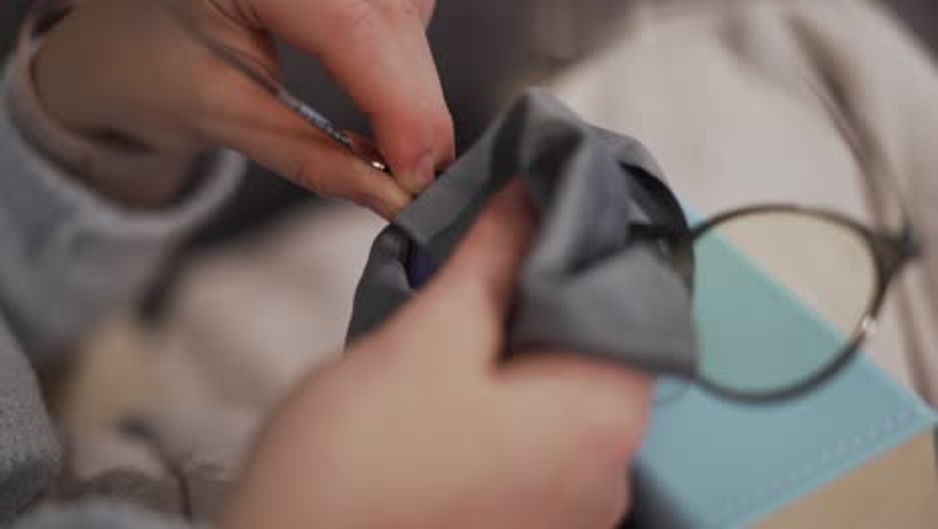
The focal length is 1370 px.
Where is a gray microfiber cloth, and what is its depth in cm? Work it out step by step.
Position in the image: (570, 239)
Opposite edges: (417, 199), (686, 279)
Size in the image = √((686 − 417)² + (279 − 199)²) = 281 px
Physical size ≈ 7.0 cm
Distance from the camera = focal length × physical size / size in the image = 1370 × 7.0 / 281 = 34.1 cm
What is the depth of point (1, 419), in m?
0.423
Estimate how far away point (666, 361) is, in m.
0.323
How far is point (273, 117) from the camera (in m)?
0.419
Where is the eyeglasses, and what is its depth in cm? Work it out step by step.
Position in the image: (782, 293)
Opposite edges: (694, 315), (918, 255)
Size in the image = √((918 − 694)² + (315 − 255)²) = 232 px
Physical size ≈ 6.4 cm
Distance from the camera = focal length × physical size / size in the image = 1370 × 6.4 / 232 = 37.8 cm
